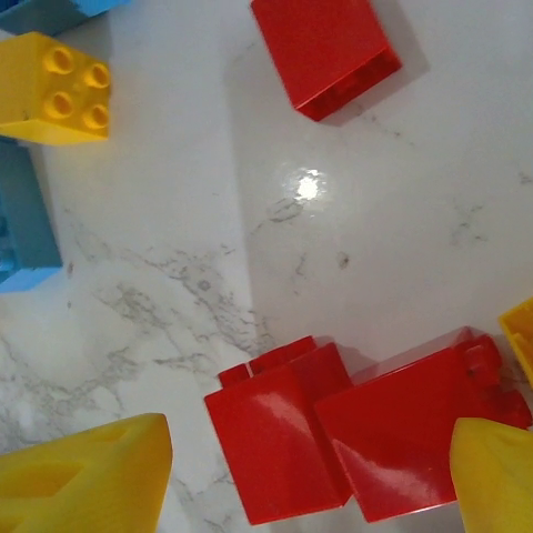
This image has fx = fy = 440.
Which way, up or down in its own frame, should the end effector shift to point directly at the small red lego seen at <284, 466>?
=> Down.
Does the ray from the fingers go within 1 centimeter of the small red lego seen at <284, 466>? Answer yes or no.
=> No.
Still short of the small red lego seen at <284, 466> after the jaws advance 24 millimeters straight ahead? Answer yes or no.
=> No.
